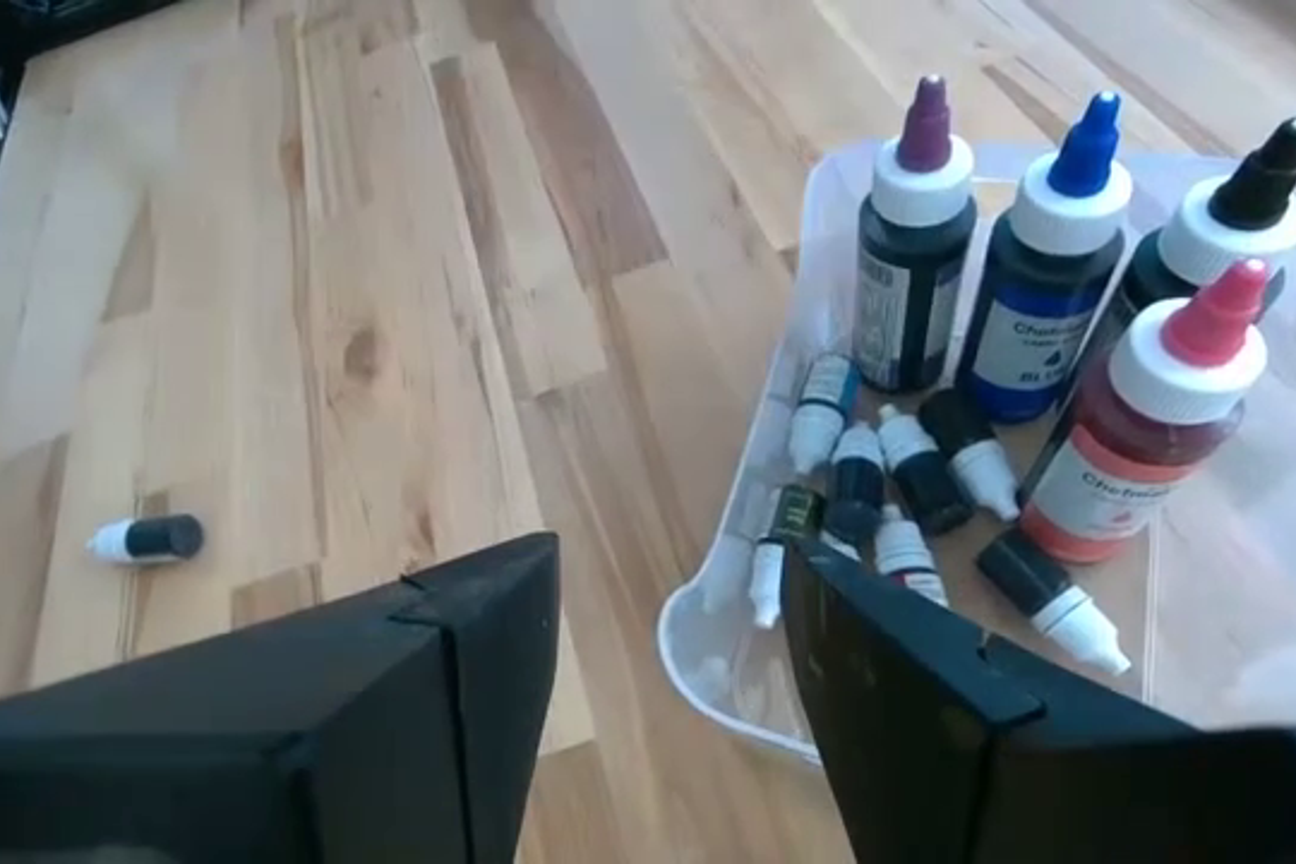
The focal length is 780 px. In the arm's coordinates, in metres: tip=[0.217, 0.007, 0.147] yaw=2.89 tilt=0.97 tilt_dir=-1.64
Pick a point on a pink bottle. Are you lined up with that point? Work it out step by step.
Pink bottle: at (1155, 411)
Where the gripper would land, going straight down: (776, 771)
Offset right in the picture ≈ 0.101 m
Offset up in the picture ≈ 0.059 m
Picture right, in the arm's axes = (cos(yaw), sin(yaw)) = (cos(2.89), sin(2.89)) = (-0.969, 0.249)
Picture up, in the arm's axes = (-sin(yaw), cos(yaw)) = (-0.249, -0.969)
Move = offset right * picture right + offset up * picture up = 0.101 * (-0.969, 0.249) + 0.059 * (-0.249, -0.969) = (-0.113, -0.032) m
Target = tip + move = (0.217, 0.007) + (-0.113, -0.032) = (0.104, -0.025) m
Distance to move = sqrt((-0.113)^2 + (-0.032)^2) = 0.117 m
Lined up (within 0.02 m)? 0.117 >= 0.02, so no
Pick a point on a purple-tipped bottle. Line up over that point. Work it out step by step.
Purple-tipped bottle: at (920, 207)
Where the gripper would land, going straight down: (776, 771)
Offset right in the picture ≈ 0.064 m
Offset up in the picture ≈ 0.132 m
Picture right, in the arm's axes = (cos(yaw), sin(yaw)) = (cos(2.89), sin(2.89)) = (-0.969, 0.249)
Picture up, in the arm's axes = (-sin(yaw), cos(yaw)) = (-0.249, -0.969)
Move = offset right * picture right + offset up * picture up = 0.064 * (-0.969, 0.249) + 0.132 * (-0.249, -0.969) = (-0.095, -0.112) m
Target = tip + move = (0.217, 0.007) + (-0.095, -0.112) = (0.122, -0.105) m
Distance to move = sqrt((-0.095)^2 + (-0.112)^2) = 0.147 m
Lined up before the move (within 0.02 m)? 0.147 >= 0.02, so no
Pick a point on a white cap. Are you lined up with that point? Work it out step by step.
White cap: at (1064, 226)
Where the gripper would land, going straight down: (776, 771)
Offset right in the picture ≈ 0.097 m
Offset up in the picture ≈ 0.114 m
Picture right, in the arm's axes = (cos(yaw), sin(yaw)) = (cos(2.89), sin(2.89)) = (-0.969, 0.249)
Picture up, in the arm's axes = (-sin(yaw), cos(yaw)) = (-0.249, -0.969)
Move = offset right * picture right + offset up * picture up = 0.097 * (-0.969, 0.249) + 0.114 * (-0.249, -0.969) = (-0.122, -0.086) m
Target = tip + move = (0.217, 0.007) + (-0.122, -0.086) = (0.095, -0.079) m
Distance to move = sqrt((-0.122)^2 + (-0.086)^2) = 0.149 m
Lined up (within 0.02 m)? 0.149 >= 0.02, so no
